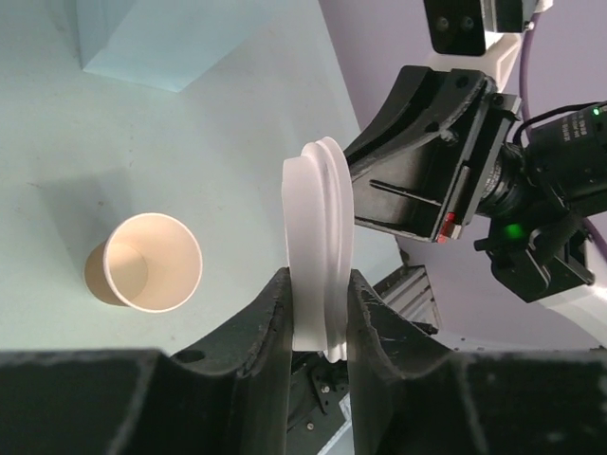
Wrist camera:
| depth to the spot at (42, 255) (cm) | 38 |
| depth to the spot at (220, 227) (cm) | 53 |
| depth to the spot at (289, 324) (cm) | 10 |
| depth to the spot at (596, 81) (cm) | 60 |
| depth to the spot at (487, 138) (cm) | 23 |
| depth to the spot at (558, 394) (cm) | 3 |
